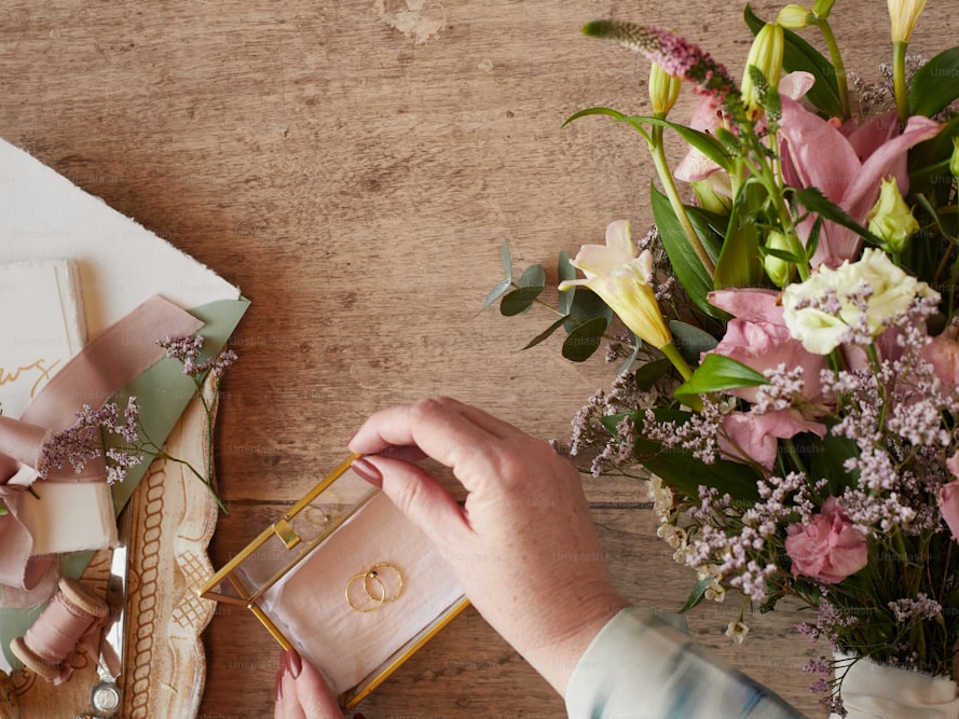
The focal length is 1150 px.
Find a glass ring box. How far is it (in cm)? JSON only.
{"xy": [343, 584], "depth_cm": 61.4}
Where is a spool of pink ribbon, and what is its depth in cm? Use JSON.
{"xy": [63, 632], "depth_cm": 62.9}
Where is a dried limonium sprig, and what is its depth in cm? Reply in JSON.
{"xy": [132, 424], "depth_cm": 61.9}
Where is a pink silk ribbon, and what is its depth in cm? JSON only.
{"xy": [23, 456], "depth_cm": 62.6}
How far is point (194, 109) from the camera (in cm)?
66.1
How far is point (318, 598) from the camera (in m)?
0.61
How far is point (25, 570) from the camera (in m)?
0.64
